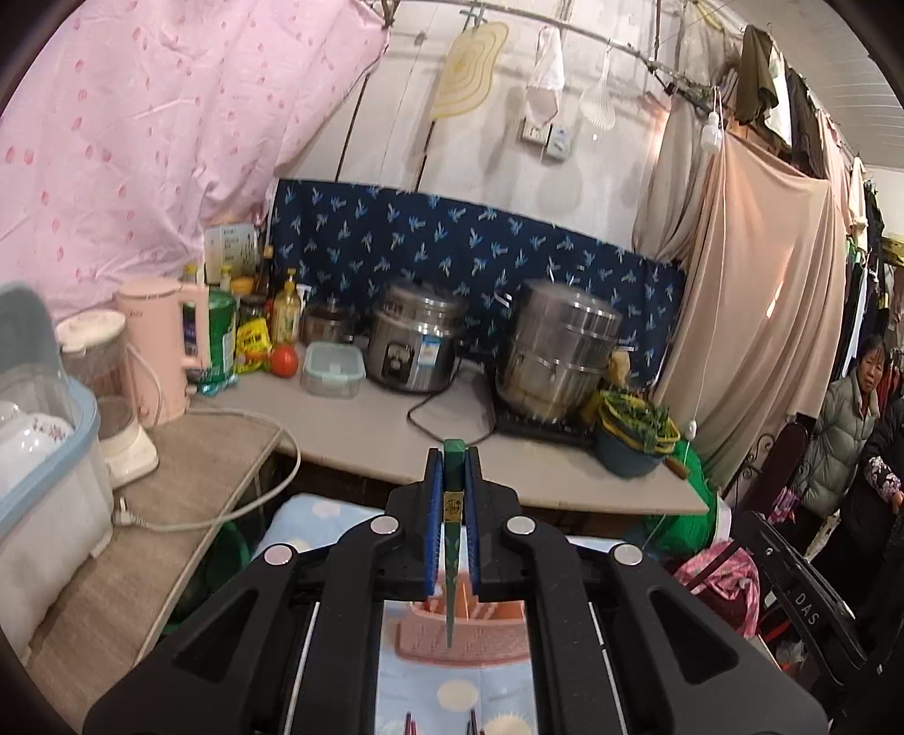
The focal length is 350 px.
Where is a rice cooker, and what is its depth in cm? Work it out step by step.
Location: (416, 340)
Endpoints: (405, 392), (423, 288)
Apparent size = √((423 - 405)² + (392 - 288)²) = 106 px
Real size ≈ 26.6 cm
Distance = focal length · real size / apparent size = 350 · 26.6 / 106 = 87.8 cm
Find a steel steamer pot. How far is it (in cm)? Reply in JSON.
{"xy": [560, 362], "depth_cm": 76.7}
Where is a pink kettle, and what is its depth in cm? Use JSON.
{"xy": [161, 345], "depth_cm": 43.4}
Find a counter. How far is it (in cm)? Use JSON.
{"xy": [368, 430], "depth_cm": 71.4}
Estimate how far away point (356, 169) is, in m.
1.024
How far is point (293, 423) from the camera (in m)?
0.659
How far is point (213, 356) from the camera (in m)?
0.614
